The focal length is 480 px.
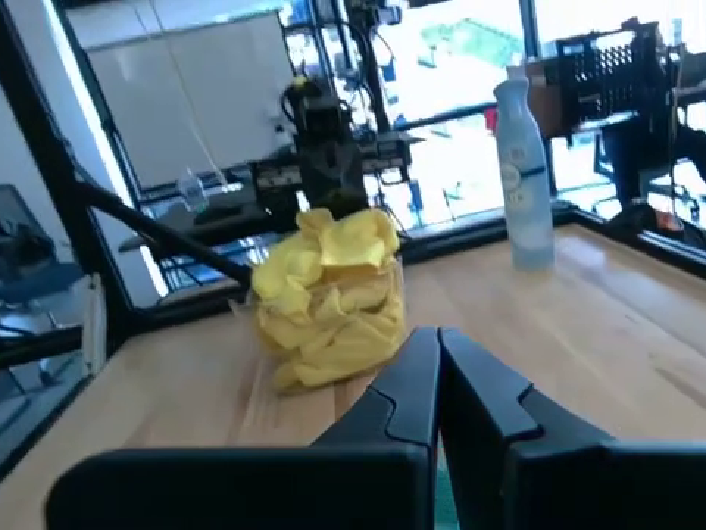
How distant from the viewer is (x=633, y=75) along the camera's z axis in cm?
234.6

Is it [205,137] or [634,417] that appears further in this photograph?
[205,137]

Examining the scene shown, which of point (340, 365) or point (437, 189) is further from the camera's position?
point (437, 189)

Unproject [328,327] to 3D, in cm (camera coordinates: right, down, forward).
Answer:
(-2.2, 5.9, 45.8)

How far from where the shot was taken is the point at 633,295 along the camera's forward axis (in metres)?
0.488

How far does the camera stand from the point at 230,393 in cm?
51.6

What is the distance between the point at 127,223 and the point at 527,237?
22.04 inches

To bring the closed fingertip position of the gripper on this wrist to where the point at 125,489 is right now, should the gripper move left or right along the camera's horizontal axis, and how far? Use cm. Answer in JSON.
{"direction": "left", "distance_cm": 3.7}

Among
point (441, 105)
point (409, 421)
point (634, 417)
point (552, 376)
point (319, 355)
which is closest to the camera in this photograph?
point (409, 421)

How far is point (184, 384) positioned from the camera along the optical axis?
56.2 centimetres

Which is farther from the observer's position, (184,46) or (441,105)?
(441,105)

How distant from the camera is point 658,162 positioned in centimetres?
262.2

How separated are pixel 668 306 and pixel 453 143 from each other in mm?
3272

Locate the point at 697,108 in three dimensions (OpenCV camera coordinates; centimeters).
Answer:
(219.3, -100.0, 284.1)

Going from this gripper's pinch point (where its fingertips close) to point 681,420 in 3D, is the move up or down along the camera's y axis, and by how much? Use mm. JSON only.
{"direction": "down", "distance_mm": 90}

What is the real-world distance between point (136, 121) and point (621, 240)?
331.5cm

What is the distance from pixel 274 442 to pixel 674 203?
3102 millimetres

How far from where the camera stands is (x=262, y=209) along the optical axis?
119.9 centimetres

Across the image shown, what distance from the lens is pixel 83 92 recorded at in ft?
10.397

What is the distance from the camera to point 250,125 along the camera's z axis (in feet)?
10.690

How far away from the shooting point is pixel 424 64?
3471 millimetres

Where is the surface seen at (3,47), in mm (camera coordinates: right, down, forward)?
(-436, -272, 636)

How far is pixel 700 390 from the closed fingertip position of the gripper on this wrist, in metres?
0.337

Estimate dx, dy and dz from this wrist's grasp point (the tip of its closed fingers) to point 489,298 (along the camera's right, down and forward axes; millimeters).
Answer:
(147, 22, 468)

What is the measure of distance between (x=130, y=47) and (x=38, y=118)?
114.30 inches

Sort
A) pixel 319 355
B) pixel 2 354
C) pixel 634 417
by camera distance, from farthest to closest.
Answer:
pixel 2 354 > pixel 319 355 > pixel 634 417

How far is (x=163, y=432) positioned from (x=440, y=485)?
0.288 m
